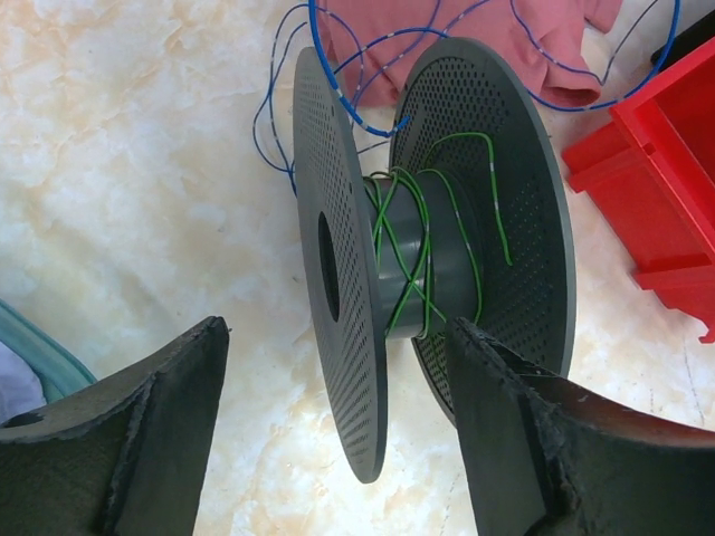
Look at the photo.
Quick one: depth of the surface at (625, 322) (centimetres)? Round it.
I'd say 38 centimetres.
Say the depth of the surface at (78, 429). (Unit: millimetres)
Approximately 66 millimetres.
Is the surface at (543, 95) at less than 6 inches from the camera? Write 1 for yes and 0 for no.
0
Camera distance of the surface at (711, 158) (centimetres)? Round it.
Estimated at 39 centimetres.
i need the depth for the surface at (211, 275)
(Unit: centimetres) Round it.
The camera is 33 centimetres from the surface at (211, 275).
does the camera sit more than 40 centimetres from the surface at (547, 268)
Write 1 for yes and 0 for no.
0
